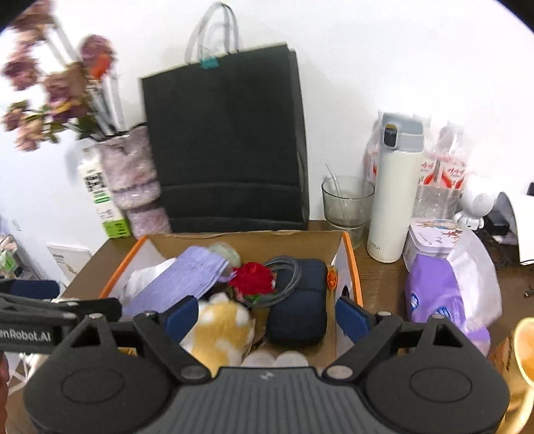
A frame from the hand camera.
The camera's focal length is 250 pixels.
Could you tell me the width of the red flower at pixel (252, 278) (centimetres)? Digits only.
6
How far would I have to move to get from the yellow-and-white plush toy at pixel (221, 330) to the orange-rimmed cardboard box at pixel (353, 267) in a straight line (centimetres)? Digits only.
17
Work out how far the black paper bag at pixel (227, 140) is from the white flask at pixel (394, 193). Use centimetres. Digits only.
25
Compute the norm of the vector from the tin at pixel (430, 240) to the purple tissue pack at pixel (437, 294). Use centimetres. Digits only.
11
